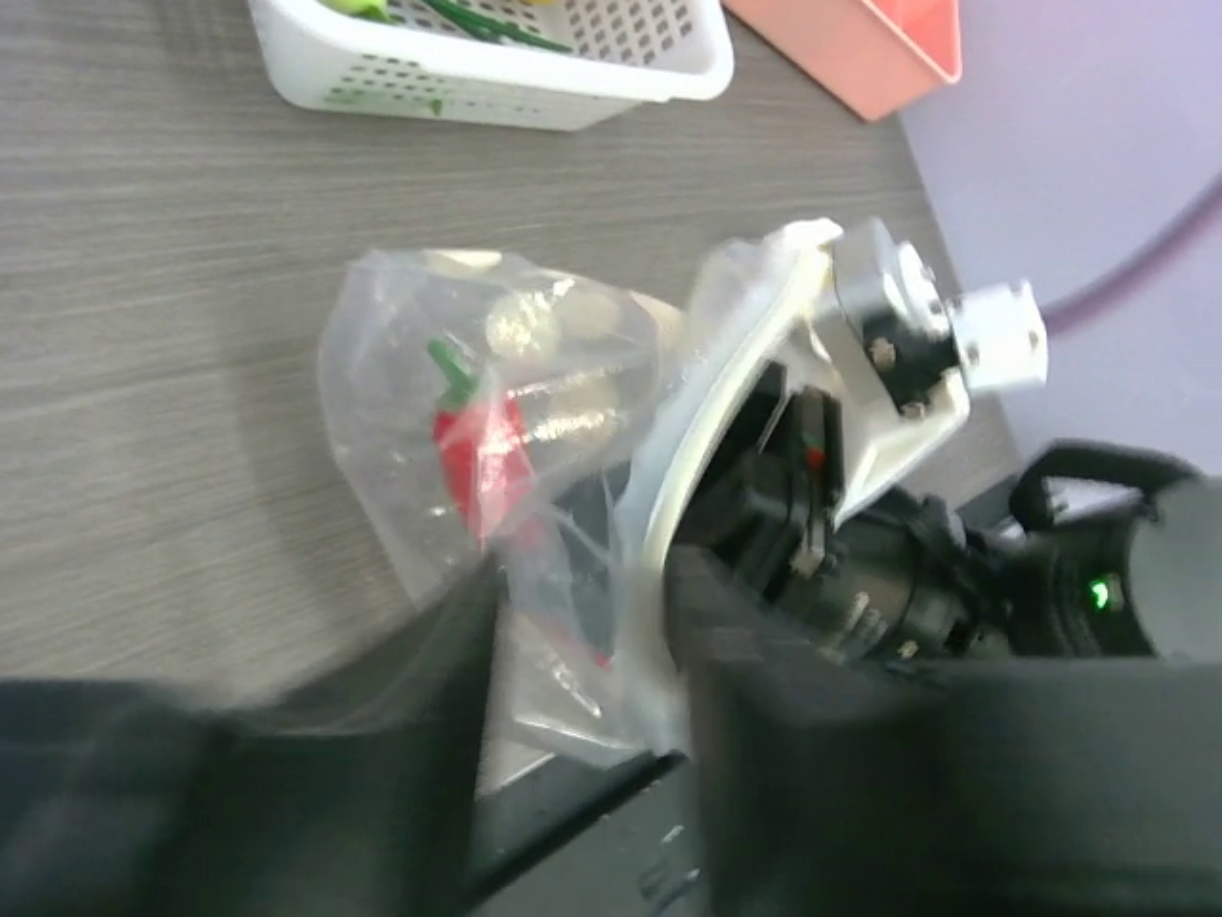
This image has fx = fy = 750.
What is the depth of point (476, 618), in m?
0.103
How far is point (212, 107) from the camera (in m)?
0.349
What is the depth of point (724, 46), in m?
0.421
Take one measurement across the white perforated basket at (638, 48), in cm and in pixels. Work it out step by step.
Actual span ≈ 24.2 cm
Opposite edges: (266, 64), (732, 64)
Span in pixels = 732 - 266 = 466 px
